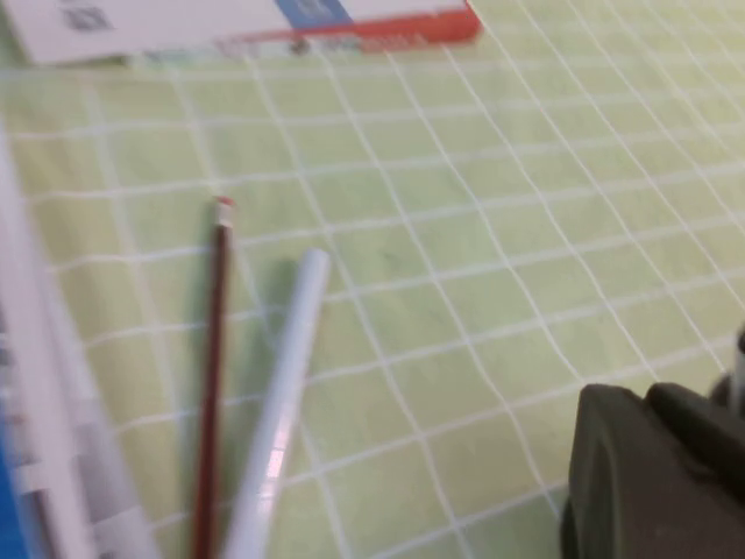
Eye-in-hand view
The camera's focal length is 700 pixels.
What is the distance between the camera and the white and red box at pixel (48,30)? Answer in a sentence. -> Its depth is about 14 in.
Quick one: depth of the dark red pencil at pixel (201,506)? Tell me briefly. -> 10 in.
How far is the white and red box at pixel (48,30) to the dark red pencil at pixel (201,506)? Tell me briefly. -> Straight line: 10 in.
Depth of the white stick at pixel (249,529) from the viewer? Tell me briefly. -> 10 in from the camera.
